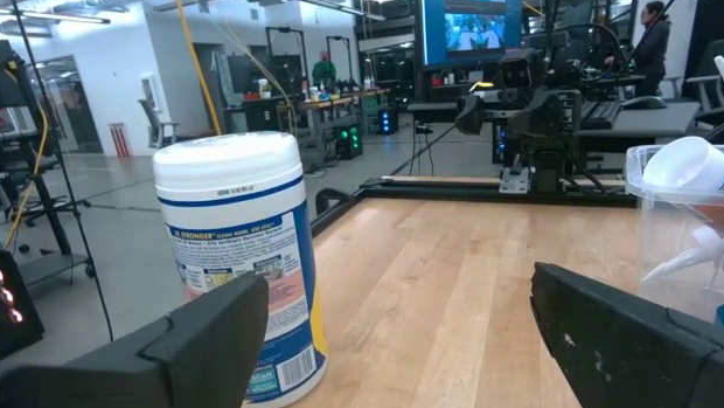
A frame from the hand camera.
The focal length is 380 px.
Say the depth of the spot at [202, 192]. around 9.3 inches
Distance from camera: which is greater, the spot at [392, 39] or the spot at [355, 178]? the spot at [392, 39]
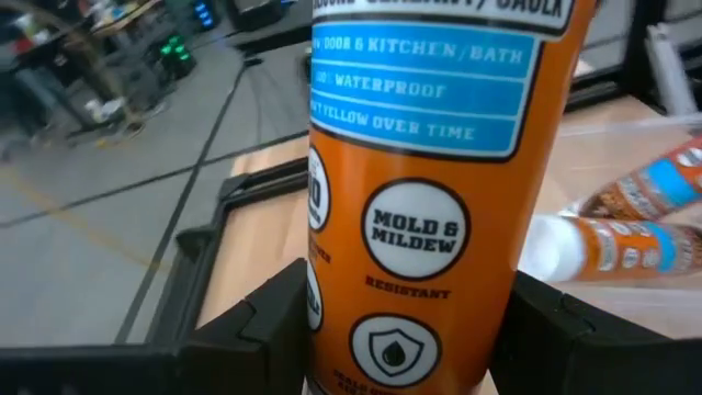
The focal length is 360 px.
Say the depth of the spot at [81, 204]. around 112.4 inches
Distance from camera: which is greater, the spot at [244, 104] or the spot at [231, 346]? the spot at [244, 104]
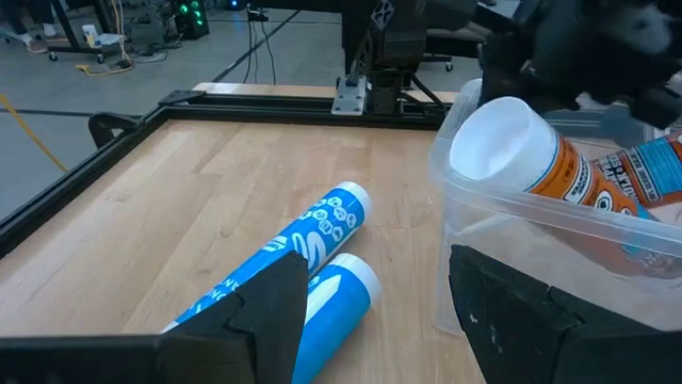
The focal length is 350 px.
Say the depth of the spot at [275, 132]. around 21.3 inches
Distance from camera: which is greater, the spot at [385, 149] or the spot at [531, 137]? the spot at [385, 149]
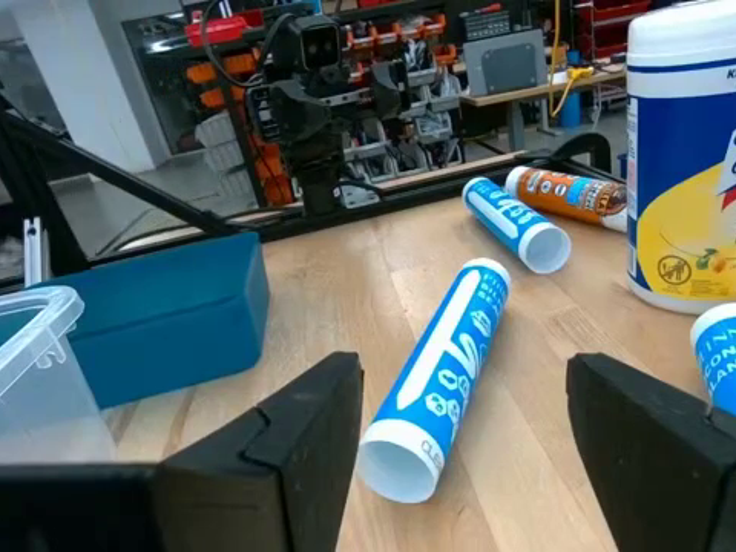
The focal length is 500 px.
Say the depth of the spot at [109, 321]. around 16.6 inches
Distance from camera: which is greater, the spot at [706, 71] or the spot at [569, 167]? the spot at [569, 167]
